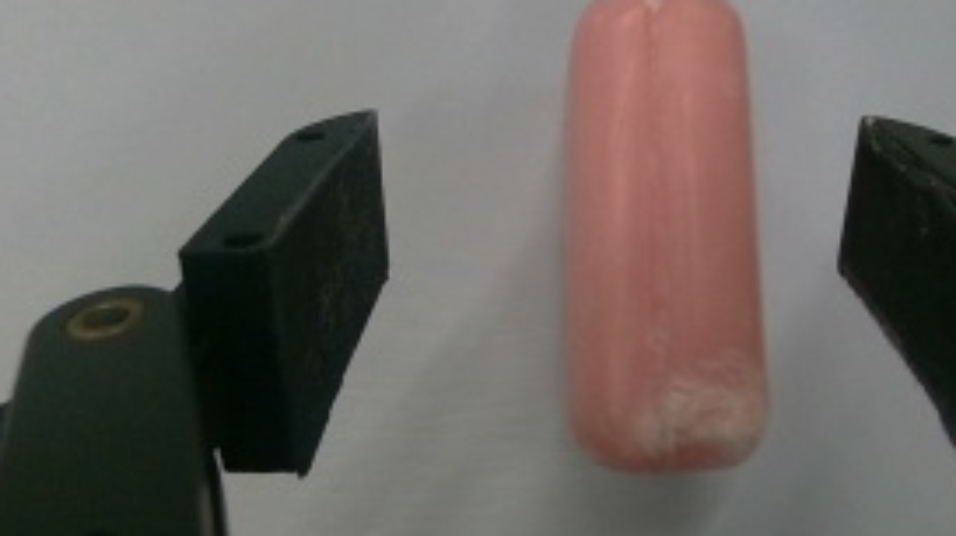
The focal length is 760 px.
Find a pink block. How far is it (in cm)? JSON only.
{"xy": [667, 380], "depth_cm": 10.7}
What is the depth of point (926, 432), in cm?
15.8
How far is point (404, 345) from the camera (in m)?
0.160
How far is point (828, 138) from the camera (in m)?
0.174
